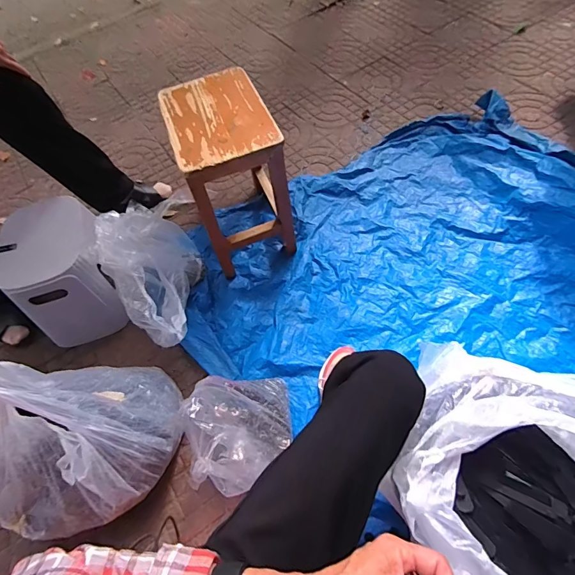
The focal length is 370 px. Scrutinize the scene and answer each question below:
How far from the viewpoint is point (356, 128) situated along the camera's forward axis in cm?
138.8

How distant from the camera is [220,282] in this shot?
1.092 m

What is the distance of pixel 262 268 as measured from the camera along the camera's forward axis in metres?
1.086

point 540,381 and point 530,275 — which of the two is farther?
point 530,275

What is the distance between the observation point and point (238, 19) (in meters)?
1.900

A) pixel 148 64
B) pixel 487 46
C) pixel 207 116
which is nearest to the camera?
pixel 207 116

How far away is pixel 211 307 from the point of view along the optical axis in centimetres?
103.4

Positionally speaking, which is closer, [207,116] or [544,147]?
[207,116]

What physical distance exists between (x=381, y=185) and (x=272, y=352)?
65.8 cm

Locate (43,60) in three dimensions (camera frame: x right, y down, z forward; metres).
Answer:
(-1.256, -1.167, 1.920)

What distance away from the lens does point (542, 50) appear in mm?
1536

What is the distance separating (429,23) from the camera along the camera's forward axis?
171.1cm

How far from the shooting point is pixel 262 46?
1.762 m

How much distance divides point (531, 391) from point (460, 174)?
0.863 metres

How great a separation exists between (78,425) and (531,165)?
1288 mm

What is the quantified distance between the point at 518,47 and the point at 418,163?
2.808 feet

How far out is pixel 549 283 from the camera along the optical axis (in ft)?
3.234

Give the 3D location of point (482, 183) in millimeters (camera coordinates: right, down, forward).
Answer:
(600, -320, 1152)

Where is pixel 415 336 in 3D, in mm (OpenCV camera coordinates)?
(324, 124, 945)

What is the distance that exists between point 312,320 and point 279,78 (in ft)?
3.863

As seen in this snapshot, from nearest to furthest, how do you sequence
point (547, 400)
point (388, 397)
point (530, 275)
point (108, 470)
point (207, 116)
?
point (388, 397) → point (547, 400) → point (108, 470) → point (207, 116) → point (530, 275)

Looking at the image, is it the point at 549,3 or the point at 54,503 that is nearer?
the point at 54,503

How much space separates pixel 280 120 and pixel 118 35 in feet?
4.009
